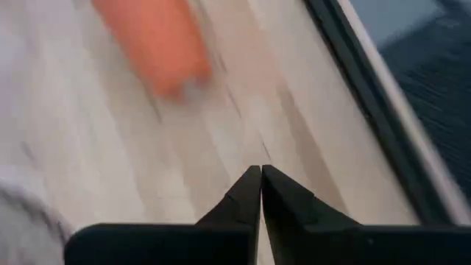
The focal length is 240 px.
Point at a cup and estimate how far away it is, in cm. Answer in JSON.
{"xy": [154, 40], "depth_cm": 19.1}
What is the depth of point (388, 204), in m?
0.232
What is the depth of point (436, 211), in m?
0.219
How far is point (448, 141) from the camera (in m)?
0.437
